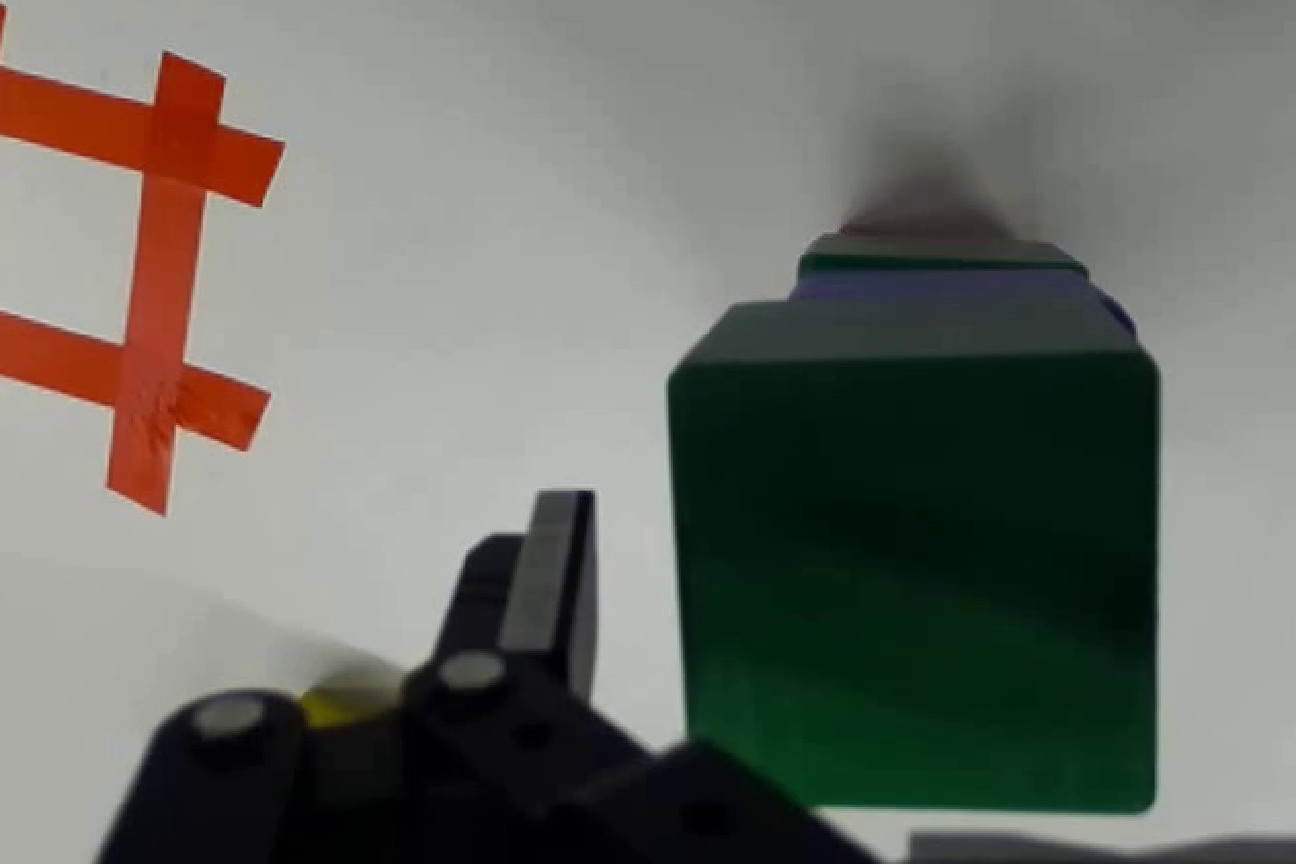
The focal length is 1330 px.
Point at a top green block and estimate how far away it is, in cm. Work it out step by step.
Pixel: (918, 578)
Edge pixels: (678, 547), (1154, 547)
Size in the image = 1154 - 678 = 476 px
True size: about 4.8 cm
Distance from the camera = focal length * true size / size in the image = 1330 * 4.8 / 476 = 13.4 cm
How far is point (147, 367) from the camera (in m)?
0.368
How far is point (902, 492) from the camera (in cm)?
13.5
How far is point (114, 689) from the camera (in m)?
0.389
